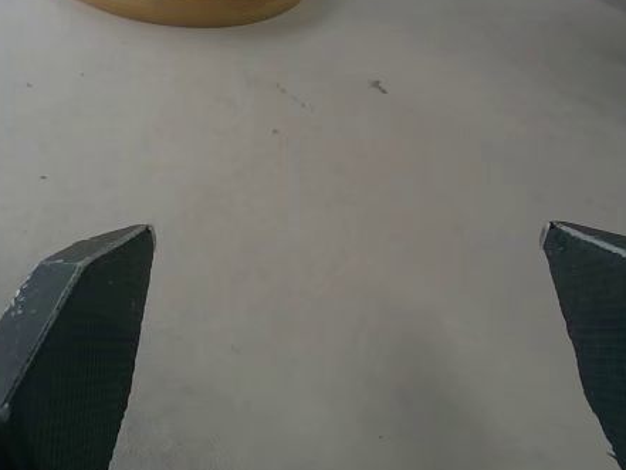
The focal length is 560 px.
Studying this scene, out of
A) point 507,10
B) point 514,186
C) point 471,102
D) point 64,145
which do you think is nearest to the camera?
point 64,145

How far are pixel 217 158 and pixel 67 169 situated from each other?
43 millimetres

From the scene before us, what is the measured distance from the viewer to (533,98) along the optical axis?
22.9 centimetres

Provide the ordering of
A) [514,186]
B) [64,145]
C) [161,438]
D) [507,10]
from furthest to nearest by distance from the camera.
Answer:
[507,10] → [514,186] → [64,145] → [161,438]

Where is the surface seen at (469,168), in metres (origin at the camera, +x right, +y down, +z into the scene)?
(0.053, -0.023, 0.190)

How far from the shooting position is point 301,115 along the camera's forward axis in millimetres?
191

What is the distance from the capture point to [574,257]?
0.307ft

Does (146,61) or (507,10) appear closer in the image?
(146,61)

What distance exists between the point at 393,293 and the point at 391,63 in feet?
0.384

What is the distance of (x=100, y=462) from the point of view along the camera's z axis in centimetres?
7.6

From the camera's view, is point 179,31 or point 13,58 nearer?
point 13,58

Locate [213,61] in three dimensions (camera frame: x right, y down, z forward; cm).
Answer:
(-3.7, -6.4, 20.4)

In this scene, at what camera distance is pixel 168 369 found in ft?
0.398

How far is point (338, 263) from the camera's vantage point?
0.496 feet

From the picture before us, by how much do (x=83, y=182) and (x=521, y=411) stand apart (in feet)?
0.414

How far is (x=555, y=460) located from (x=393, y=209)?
0.078m

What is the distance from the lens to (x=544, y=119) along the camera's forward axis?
0.220m

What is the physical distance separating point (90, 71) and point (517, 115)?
0.523 ft

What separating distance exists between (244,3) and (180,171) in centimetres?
10.0

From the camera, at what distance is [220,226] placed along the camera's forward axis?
0.151 m

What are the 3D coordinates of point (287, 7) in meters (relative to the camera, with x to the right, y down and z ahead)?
(-0.011, -0.101, 0.243)

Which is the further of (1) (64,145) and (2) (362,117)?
(2) (362,117)

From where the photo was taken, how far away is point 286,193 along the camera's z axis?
0.538 ft
